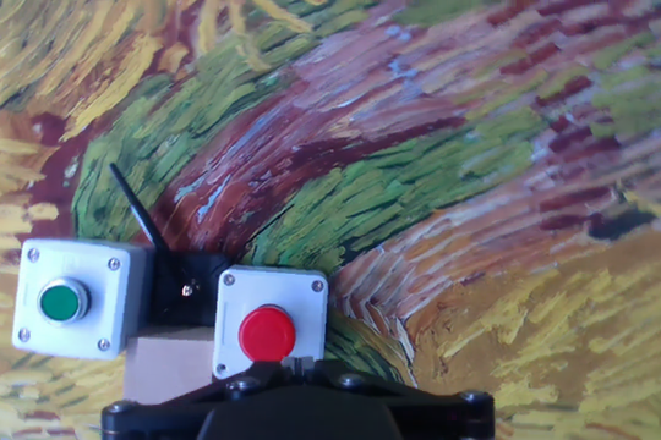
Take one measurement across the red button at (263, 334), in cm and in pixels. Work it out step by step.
Physical size ~ 3.3 cm
Edge pixels: (239, 334), (295, 334)
Size in the image = 295 - 239 = 56 px
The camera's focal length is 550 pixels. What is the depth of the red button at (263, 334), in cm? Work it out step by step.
Distance from the camera = focal length * physical size / size in the image = 550 * 3.3 / 56 = 32.4 cm
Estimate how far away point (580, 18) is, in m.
0.426
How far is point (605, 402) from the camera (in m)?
0.423
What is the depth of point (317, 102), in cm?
42.7
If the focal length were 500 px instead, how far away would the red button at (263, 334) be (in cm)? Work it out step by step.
Distance from the camera = focal length * physical size / size in the image = 500 * 3.3 / 56 = 29.5 cm
